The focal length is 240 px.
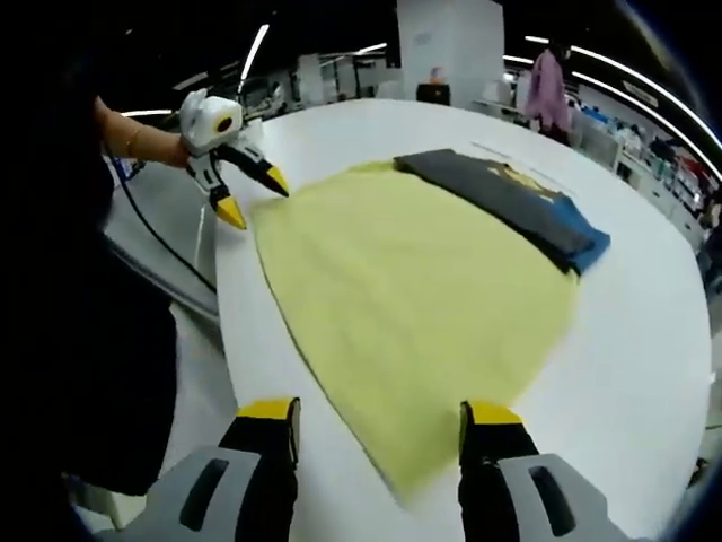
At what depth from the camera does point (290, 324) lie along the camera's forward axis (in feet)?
0.56

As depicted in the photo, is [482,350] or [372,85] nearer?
[482,350]

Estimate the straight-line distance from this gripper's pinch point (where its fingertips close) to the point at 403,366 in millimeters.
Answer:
19

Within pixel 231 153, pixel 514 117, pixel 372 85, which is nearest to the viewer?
pixel 231 153

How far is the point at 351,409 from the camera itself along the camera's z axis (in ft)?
0.42

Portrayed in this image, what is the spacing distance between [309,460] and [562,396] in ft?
0.54

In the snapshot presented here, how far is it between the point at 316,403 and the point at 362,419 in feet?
0.10

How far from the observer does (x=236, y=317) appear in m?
0.18

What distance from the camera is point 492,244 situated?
21.2 centimetres

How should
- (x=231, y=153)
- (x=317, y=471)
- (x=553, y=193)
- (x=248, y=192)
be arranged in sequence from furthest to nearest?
(x=248, y=192)
(x=553, y=193)
(x=231, y=153)
(x=317, y=471)

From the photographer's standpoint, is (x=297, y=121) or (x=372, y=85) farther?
(x=372, y=85)

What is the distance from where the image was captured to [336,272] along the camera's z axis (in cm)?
20.3

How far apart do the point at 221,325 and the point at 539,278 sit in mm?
286

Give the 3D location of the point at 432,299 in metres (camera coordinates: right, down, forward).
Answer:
(0.043, 0.007, 0.176)

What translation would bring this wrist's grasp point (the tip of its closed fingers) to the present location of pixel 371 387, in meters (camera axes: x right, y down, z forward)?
(-0.013, 0.003, 0.008)

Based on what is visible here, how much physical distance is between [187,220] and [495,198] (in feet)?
1.41

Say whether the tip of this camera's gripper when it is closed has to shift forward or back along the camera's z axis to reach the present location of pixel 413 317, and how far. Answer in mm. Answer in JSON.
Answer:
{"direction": "forward", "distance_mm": 39}

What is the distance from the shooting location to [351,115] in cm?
81.5

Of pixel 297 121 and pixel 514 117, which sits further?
pixel 514 117

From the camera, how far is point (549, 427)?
0.10 metres

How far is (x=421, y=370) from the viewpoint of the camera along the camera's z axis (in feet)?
0.46

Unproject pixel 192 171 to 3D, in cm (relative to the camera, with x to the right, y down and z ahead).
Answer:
(-22.6, -14.8, 20.4)

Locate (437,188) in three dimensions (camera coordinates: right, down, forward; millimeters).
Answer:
(84, -138, 294)

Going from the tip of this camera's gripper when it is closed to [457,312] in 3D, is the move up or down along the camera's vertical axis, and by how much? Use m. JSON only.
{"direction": "up", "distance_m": 0.040}

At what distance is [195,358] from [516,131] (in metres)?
1.06

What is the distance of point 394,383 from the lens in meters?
0.14

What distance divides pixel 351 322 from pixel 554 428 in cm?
16.0
